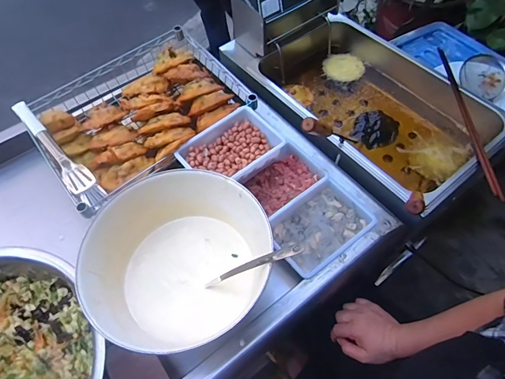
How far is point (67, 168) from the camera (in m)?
0.621
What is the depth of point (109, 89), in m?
0.703
